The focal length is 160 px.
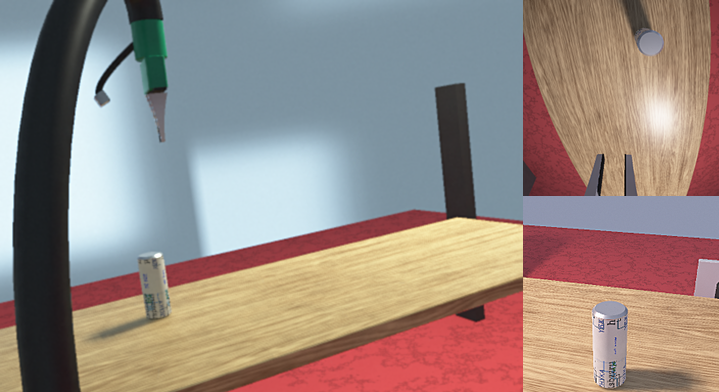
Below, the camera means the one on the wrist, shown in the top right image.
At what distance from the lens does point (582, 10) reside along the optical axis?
14.97 inches

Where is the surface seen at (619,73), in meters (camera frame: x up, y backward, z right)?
(0.072, -0.461, -0.004)

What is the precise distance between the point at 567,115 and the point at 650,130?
300 mm

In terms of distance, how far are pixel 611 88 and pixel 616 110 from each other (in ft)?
0.26

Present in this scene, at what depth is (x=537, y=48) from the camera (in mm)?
431

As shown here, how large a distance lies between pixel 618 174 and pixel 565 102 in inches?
16.47

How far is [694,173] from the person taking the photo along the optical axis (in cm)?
205.7

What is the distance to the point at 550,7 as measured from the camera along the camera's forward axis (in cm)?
37.5

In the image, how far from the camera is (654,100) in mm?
498

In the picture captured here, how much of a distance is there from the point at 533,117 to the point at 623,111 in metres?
1.56

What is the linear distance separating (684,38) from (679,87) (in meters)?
0.15

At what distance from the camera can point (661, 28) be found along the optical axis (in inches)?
15.56

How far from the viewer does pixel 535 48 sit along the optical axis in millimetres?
430

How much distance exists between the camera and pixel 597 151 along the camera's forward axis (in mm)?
614

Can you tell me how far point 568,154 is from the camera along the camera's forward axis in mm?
633

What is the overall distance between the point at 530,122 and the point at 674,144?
5.668 ft

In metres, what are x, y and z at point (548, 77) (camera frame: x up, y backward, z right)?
(0.068, -0.474, -0.237)

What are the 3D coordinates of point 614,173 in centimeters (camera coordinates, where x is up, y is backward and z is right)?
(-34.6, -67.8, -3.3)
